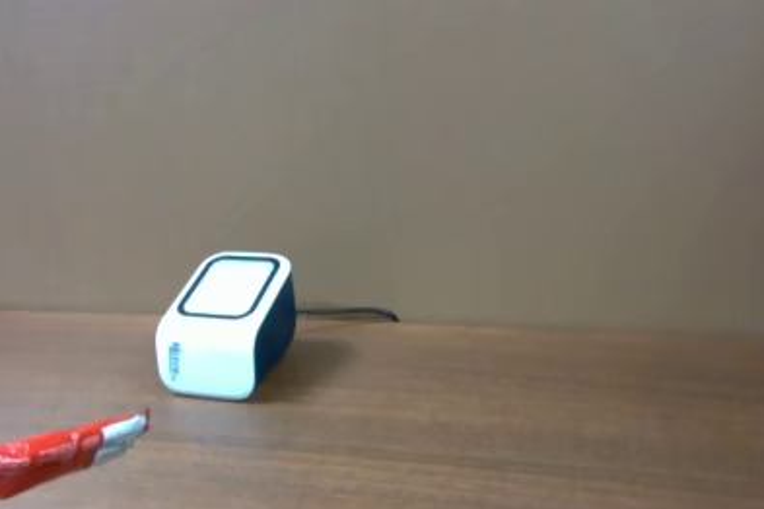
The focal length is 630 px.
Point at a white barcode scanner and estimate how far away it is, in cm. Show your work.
Location: (228, 323)
Opposite edges: (158, 326), (294, 326)
Span in pixels = 294 - 158 = 136 px
True span ≈ 11.2 cm
Depth = focal length × true span / span in pixels = 630 × 11.2 / 136 = 51.9 cm
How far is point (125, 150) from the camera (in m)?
0.61
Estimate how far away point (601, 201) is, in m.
0.56
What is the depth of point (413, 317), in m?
0.64
